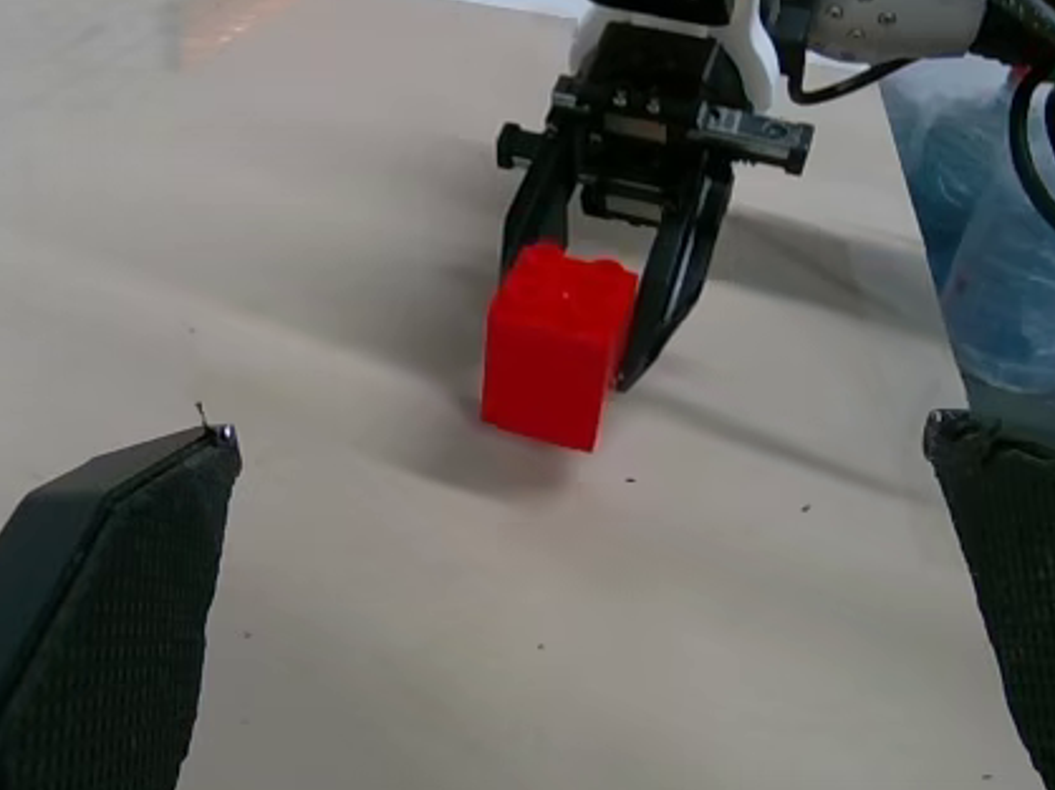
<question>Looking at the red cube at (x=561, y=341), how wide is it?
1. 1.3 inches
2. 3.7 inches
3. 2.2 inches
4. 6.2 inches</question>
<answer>1</answer>
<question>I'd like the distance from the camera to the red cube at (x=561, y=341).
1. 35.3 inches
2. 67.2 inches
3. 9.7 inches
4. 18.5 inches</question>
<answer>3</answer>
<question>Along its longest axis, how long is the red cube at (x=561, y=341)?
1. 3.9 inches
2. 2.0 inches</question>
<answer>2</answer>
